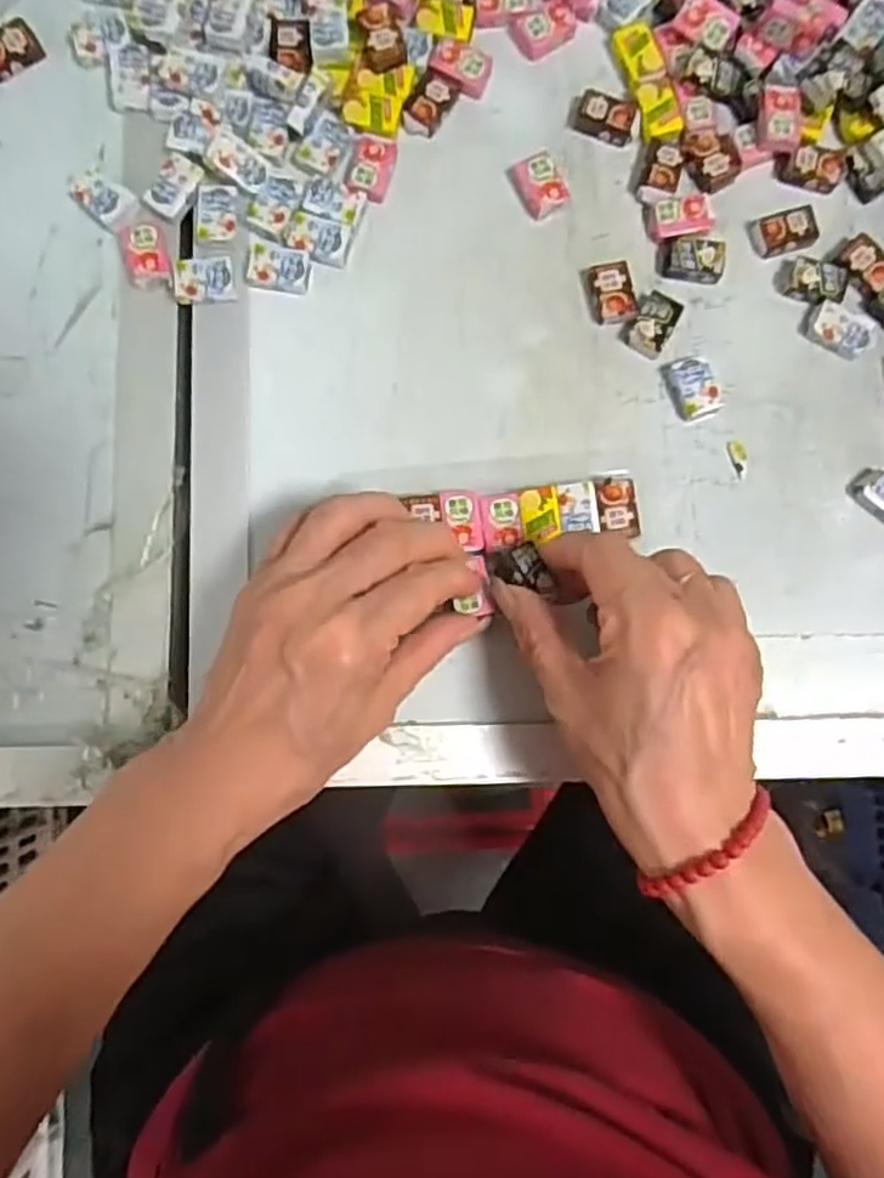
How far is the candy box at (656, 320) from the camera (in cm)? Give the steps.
Edges: (667, 295), (635, 352)
True size ~ 2.9 cm
Apparent size = sqrt((667 - 635)**2 + (352 - 295)**2) = 65 px
Focal length ~ 810 px
Depth = focal length * true size / apparent size = 810 * 2.9 / 65 = 36.1 cm
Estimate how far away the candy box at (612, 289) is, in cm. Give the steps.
Edges: (602, 263), (619, 325)
True size ~ 2.8 cm
Apparent size = sqrt((619 - 602)**2 + (325 - 263)**2) = 64 px
Depth = focal length * true size / apparent size = 810 * 2.8 / 64 = 35.4 cm
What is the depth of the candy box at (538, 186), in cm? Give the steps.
Edges: (523, 158), (554, 214)
True size ~ 2.8 cm
Apparent size = sqrt((554 - 523)**2 + (214 - 158)**2) = 64 px
Depth = focal length * true size / apparent size = 810 * 2.8 / 64 = 35.4 cm
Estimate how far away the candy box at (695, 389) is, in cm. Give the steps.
Edges: (682, 358), (704, 419)
True size ~ 2.8 cm
Apparent size = sqrt((704 - 682)**2 + (419 - 358)**2) = 65 px
Depth = focal length * true size / apparent size = 810 * 2.8 / 65 = 34.9 cm
